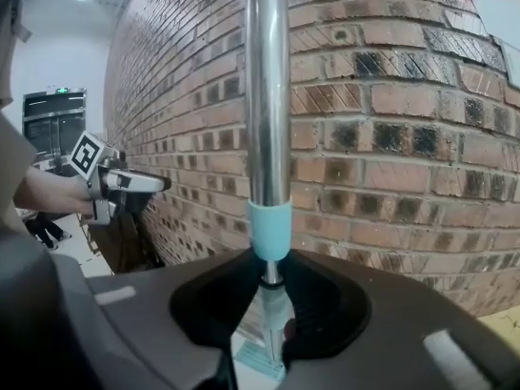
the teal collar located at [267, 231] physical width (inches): 1
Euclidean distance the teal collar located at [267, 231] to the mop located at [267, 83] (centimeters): 8
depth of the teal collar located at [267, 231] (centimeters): 8
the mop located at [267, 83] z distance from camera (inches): 2
